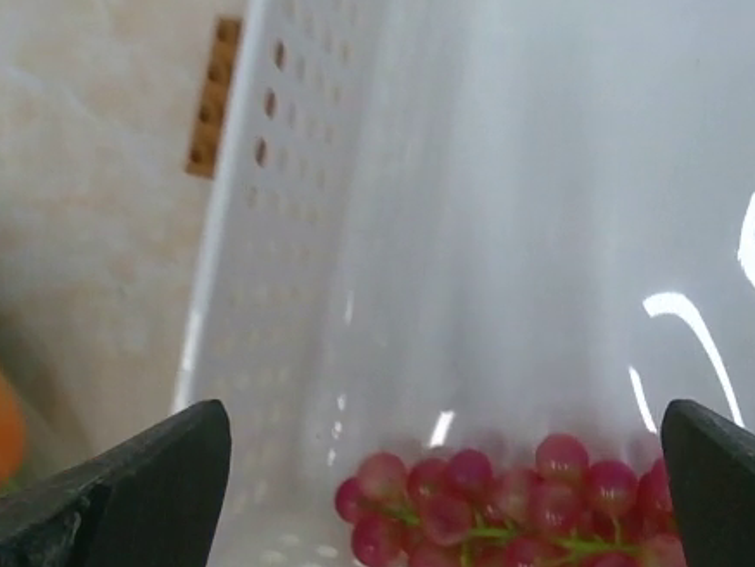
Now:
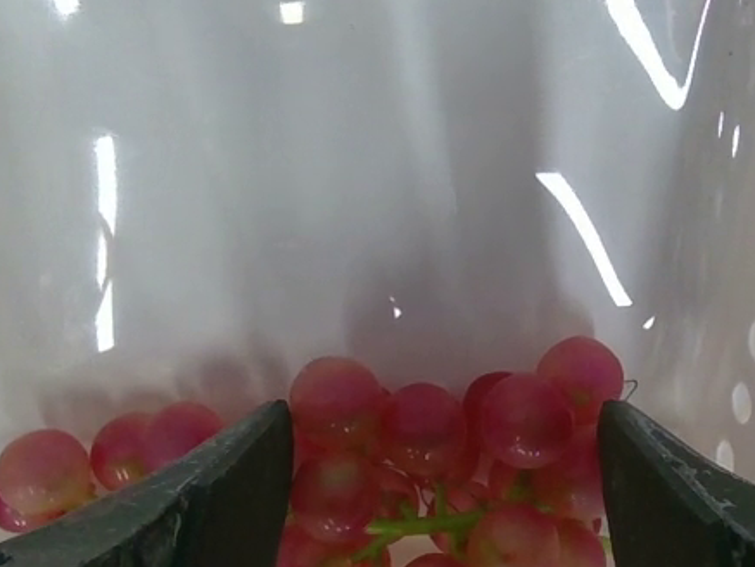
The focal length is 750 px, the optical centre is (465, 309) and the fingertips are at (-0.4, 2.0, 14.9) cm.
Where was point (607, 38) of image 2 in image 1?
[733, 273]
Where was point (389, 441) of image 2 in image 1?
[591, 489]
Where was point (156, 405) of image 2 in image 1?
[450, 451]
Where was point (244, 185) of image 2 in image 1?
[533, 333]
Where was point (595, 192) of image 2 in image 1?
[730, 364]
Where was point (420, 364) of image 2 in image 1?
[618, 450]
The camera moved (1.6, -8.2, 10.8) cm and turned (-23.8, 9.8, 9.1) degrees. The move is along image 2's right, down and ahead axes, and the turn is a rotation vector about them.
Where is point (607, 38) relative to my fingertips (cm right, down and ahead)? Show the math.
Same point in image 1: (733, 273)
Lens distortion: small
With the camera's turn undone = (733, 273) rotated by (23.8, -9.8, -9.1) degrees = (582, -92)
Disparity in y = -92 - 38 = -130 px
Pixels from centre = -92 - 309 = -401 px
Depth = (focal length * move down - pixels from centre * move ahead) / disparity = (750 * (-8.2) - (-401) * 10.8) / (-130) = (-6150 - (-4330.8)) / (-130) = -1819.2 / (-130) = 14.0 cm
Right of the camera = (x - centre x) * depth / focal length = (607 - 465) * 14.0 / 750 = 2.7 cm
Down from the camera = (y - centre y) * depth / focal length = (38 - 309) * 14.0 / 750 = -5.1 cm
From the fingertips = (right, down, depth) - fingertips = (2.7, -5.1, 14.0) - (-0.4, 2.0, 14.9) = (3.1, -7.1, -0.9) cm
If I closed now, would that point be between the fingertips? no
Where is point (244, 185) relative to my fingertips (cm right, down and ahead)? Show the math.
Same point in image 1: (533, 333)
Lens distortion: small
With the camera's turn undone = (533, 333) rotated by (23.8, -9.8, -9.1) degrees = (380, 6)
Disparity in y = 6 - 185 = -179 px
Pixels from centre = 6 - 309 = -303 px
Depth = (focal length * move down - pixels from centre * move ahead) / disparity = (750 * (-8.2) - (-303) * 10.8) / (-179) = (-6150 - (-3272.4)) / (-179) = -2877.6 / (-179) = 16.1 cm
Right of the camera = (x - centre x) * depth / focal length = (244 - 465) * 16.1 / 750 = -4.7 cm
Down from the camera = (y - centre y) * depth / focal length = (185 - 309) * 16.1 / 750 = -2.7 cm
From the fingertips = (right, down, depth) - fingertips = (-4.7, -2.7, 16.1) - (-0.4, 2.0, 14.9) = (-4.3, -4.7, 1.2) cm
If I closed now, would that point be between the fingertips? no
